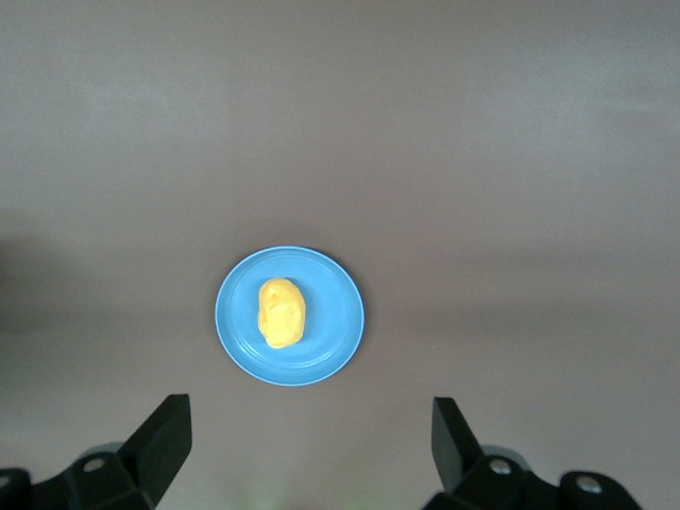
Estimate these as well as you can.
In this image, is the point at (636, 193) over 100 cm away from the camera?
no

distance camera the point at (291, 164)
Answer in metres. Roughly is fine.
Its depth is about 0.52 m.

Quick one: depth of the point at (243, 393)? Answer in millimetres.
595 mm or so.

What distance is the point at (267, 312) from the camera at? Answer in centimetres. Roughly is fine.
52 cm, roughly.

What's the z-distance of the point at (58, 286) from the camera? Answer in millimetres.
Close to 561 mm.

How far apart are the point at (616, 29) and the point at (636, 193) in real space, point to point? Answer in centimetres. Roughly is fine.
Close to 20 cm.

